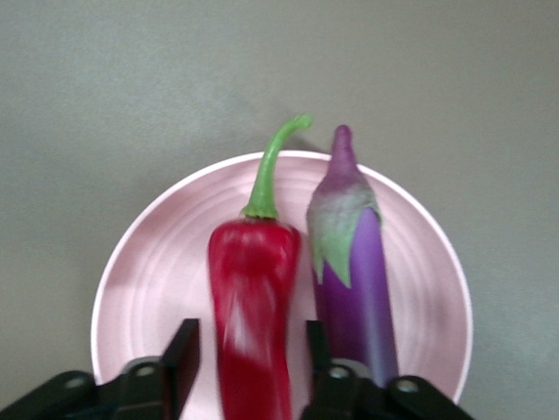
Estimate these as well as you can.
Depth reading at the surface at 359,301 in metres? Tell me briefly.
Measured from the camera, the surface at 359,301 is 0.167 m away.

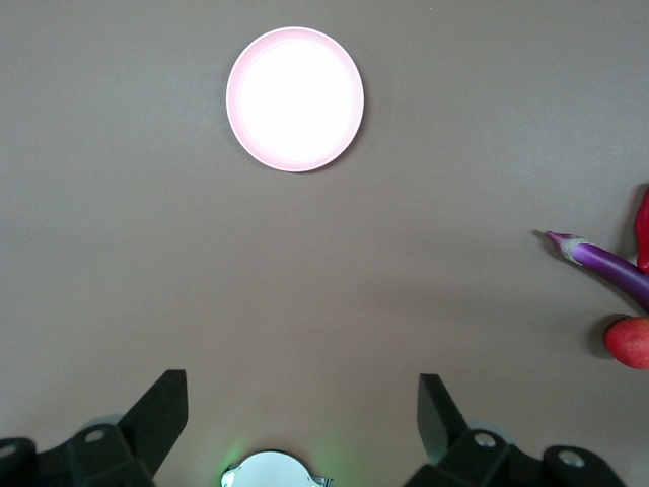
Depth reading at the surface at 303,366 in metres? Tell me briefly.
Measured from the camera, the surface at 303,366 is 0.669 m away.

